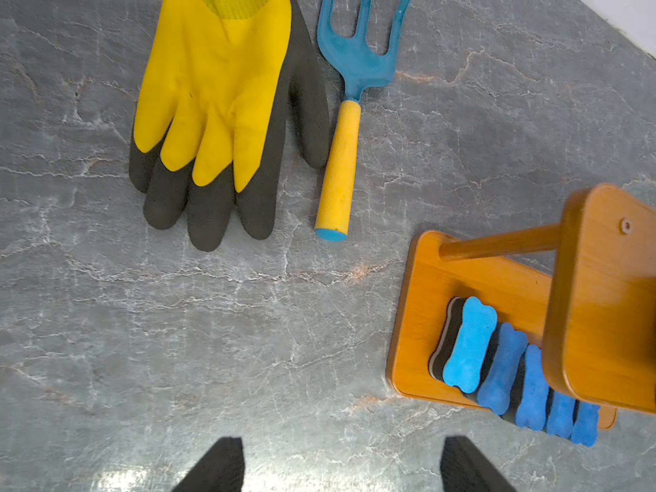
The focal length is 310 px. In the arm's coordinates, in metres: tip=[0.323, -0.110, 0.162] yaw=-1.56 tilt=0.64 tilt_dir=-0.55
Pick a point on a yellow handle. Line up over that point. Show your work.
Yellow handle: at (335, 206)
Spot straight below the gripper: (263, 361)
Error right in the picture ≈ 0.045 m
Error up in the picture ≈ 0.107 m
Picture right, in the arm's axes = (cos(yaw), sin(yaw)) = (cos(-1.56), sin(-1.56)) = (0.011, -1.000)
Picture up, in the arm's axes = (-sin(yaw), cos(yaw)) = (1.000, 0.011)
Move = error right * picture right + error up * picture up = 0.045 * (0.011, -1.000) + 0.107 * (1.000, 0.011) = (0.107, -0.044) m
Target = tip + move = (0.323, -0.110) + (0.107, -0.044) = (0.430, -0.154) m
Length of the move = sqrt(0.107^2 + (-0.044)^2) = 0.116 m
Lined up before the move (within 0.02 m)? 0.116 >= 0.02, so no
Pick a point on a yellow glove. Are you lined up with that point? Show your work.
Yellow glove: at (232, 53)
Spot straight below the gripper: (263, 361)
Error right in the picture ≈ -0.027 m
Error up in the picture ≈ 0.201 m
Picture right, in the arm's axes = (cos(yaw), sin(yaw)) = (cos(-1.56), sin(-1.56)) = (0.011, -1.000)
Picture up, in the arm's axes = (-sin(yaw), cos(yaw)) = (1.000, 0.011)
Move = error right * picture right + error up * picture up = -0.027 * (0.011, -1.000) + 0.201 * (1.000, 0.011) = (0.201, 0.029) m
Target = tip + move = (0.323, -0.110) + (0.201, 0.029) = (0.524, -0.081) m
Length of the move = sqrt(0.201^2 + 0.029^2) = 0.203 m
Lined up (within 0.02 m)? 0.203 >= 0.02, so no
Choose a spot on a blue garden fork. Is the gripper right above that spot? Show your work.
Blue garden fork: at (366, 68)
Spot straight below the gripper: (263, 361)
Error right in the picture ≈ 0.075 m
Error up in the picture ≈ 0.217 m
Picture right, in the arm's axes = (cos(yaw), sin(yaw)) = (cos(-1.56), sin(-1.56)) = (0.011, -1.000)
Picture up, in the arm's axes = (-sin(yaw), cos(yaw)) = (1.000, 0.011)
Move = error right * picture right + error up * picture up = 0.075 * (0.011, -1.000) + 0.217 * (1.000, 0.011) = (0.218, -0.073) m
Target = tip + move = (0.323, -0.110) + (0.218, -0.073) = (0.541, -0.183) m
Length of the move = sqrt(0.218^2 + (-0.073)^2) = 0.230 m
Lined up (within 0.02 m)? 0.230 >= 0.02, so no
